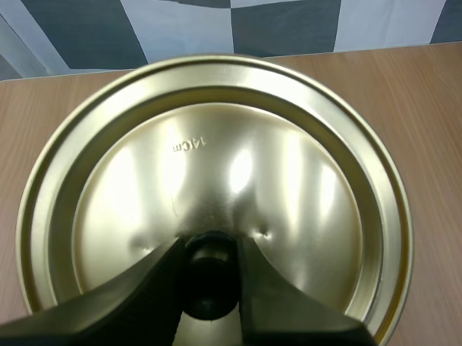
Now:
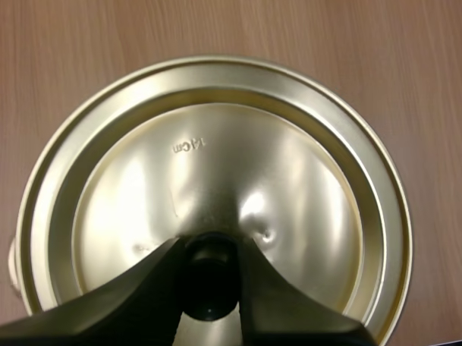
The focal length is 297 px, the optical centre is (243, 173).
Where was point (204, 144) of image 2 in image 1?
moved
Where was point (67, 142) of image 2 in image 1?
moved
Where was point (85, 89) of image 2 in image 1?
hidden
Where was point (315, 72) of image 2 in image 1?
hidden
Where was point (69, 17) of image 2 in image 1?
hidden
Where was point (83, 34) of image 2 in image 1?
hidden
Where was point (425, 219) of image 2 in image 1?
[427, 274]
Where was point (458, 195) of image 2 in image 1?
[454, 252]
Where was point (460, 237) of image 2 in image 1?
out of view
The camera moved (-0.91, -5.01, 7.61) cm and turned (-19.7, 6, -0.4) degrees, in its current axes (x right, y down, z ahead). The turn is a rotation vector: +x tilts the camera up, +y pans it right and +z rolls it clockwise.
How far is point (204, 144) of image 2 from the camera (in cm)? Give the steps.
In image 1: it moved, so can't triangulate
Depth by eye ≈ 14.8 cm
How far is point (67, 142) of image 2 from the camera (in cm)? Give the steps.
In image 1: it moved, so can't triangulate
Depth by eye ≈ 14.1 cm
